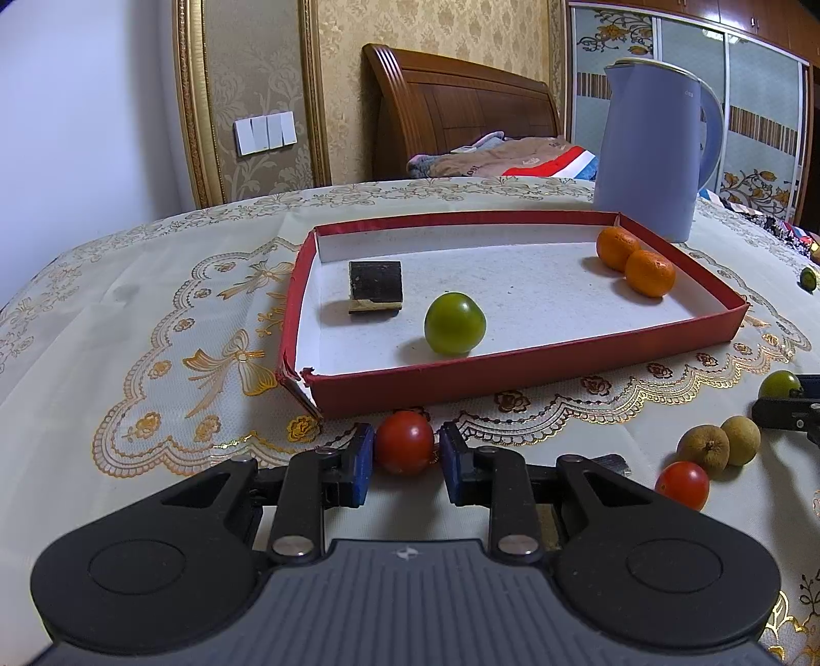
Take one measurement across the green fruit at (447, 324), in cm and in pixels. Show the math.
Physical size ≈ 3.5 cm
Edges: (424, 324), (486, 324)
Size in pixels = 486 − 424 = 62 px
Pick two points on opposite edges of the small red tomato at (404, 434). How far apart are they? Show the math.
Physical size ≈ 2.6 cm
Edges: (401, 474), (407, 410)
Size in pixels = √((407 − 401)² + (474 − 410)²) = 64 px
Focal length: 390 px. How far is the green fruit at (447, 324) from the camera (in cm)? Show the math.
Distance = focal length × physical size ÷ size in pixels = 390 × 3.5 ÷ 62 = 22.0 cm
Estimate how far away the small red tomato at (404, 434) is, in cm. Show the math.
Distance = focal length × physical size ÷ size in pixels = 390 × 2.6 ÷ 64 = 15.8 cm
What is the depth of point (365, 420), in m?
0.18
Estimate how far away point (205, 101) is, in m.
0.64
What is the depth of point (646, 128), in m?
0.34
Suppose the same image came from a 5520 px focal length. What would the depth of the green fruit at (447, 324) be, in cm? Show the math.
Distance = focal length × physical size ÷ size in pixels = 5520 × 3.5 ÷ 62 = 311.6 cm
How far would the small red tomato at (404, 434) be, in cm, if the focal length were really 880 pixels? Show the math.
Distance = focal length × physical size ÷ size in pixels = 880 × 2.6 ÷ 64 = 35.8 cm
